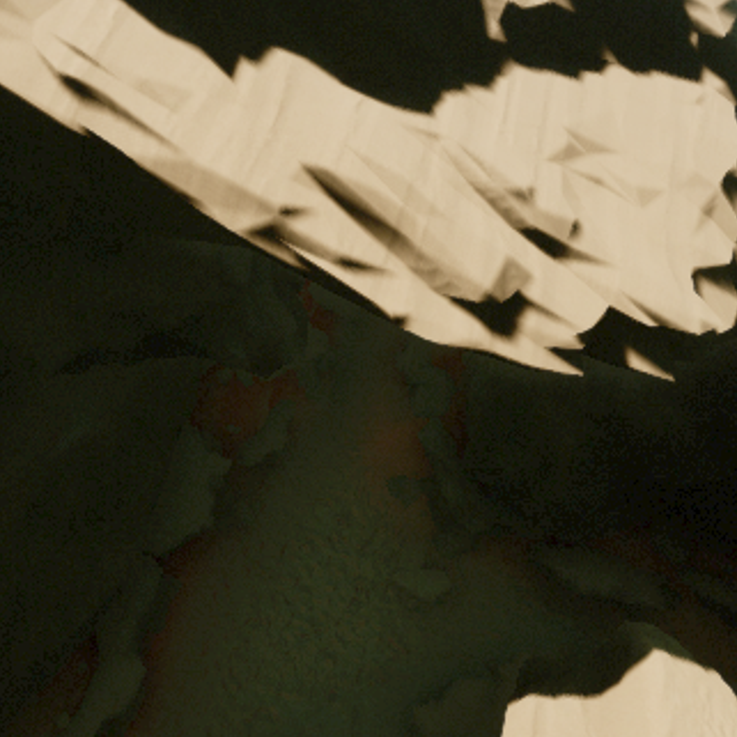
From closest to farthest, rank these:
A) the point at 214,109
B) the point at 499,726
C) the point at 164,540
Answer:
the point at 214,109
the point at 499,726
the point at 164,540

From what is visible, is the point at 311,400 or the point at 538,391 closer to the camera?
the point at 538,391

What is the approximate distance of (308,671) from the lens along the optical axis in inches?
863

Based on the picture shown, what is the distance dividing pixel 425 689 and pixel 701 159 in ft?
52.7

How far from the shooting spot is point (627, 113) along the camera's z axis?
1477 cm

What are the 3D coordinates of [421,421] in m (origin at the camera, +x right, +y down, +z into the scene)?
(2.25, 1.89, 30.04)

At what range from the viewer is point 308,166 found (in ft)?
40.3

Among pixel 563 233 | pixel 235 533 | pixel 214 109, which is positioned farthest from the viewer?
pixel 235 533

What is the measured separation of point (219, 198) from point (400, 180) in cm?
304

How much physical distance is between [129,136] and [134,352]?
630cm

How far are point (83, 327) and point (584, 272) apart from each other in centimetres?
1030

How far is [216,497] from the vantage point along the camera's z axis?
24780 mm

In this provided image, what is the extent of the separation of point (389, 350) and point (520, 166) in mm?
21918

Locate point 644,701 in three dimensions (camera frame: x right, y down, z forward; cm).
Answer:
(534, 619, 1481)

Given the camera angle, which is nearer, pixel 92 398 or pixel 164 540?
pixel 92 398

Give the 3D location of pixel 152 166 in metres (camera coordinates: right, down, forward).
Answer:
(-3.55, -3.43, 12.21)

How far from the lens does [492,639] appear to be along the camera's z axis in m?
24.1

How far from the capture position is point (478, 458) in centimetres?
2703

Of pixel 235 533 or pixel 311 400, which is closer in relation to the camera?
pixel 235 533

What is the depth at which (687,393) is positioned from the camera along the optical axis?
2670cm

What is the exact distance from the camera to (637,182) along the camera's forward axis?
14.2 metres

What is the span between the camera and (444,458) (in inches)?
1114

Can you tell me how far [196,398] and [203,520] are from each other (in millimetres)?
3675
